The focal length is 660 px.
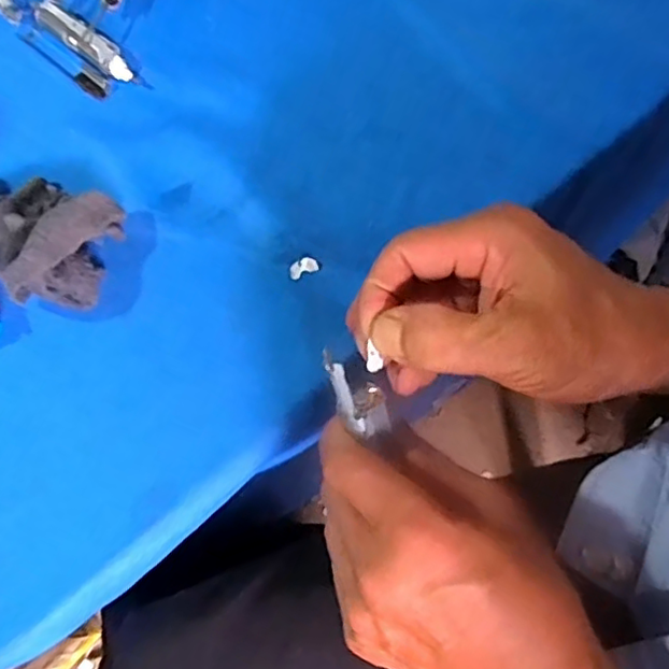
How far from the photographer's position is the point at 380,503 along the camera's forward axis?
0.257 m

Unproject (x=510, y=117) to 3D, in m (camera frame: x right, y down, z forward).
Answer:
(0.115, -0.142, 0.440)

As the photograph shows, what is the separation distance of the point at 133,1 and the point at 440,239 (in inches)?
14.11

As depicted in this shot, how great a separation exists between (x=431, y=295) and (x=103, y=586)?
8.99 inches

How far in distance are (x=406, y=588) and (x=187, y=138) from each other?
326mm

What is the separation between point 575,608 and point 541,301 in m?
0.121

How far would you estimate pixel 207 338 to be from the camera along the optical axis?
39.3cm

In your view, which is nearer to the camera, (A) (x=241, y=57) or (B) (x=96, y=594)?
(B) (x=96, y=594)

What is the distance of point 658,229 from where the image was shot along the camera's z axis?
1008 millimetres

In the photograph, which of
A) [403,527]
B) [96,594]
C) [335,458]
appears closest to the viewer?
[403,527]

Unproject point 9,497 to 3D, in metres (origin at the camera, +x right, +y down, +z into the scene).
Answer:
(-0.181, 0.091, 0.362)

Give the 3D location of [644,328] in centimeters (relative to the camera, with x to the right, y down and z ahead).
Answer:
(12.0, -0.2, 25.9)

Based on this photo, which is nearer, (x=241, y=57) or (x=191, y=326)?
(x=191, y=326)

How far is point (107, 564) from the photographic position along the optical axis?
349 mm

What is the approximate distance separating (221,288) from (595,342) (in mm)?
227

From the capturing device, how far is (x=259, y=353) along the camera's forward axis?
38.7 cm

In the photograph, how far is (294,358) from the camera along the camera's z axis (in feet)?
1.259

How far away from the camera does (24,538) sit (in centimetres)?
35.3

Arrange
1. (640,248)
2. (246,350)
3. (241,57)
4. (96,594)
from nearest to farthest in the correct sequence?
1. (96,594)
2. (246,350)
3. (241,57)
4. (640,248)

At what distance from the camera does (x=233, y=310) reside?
39.7cm

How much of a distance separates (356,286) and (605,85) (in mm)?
221

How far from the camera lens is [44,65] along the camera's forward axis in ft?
1.560
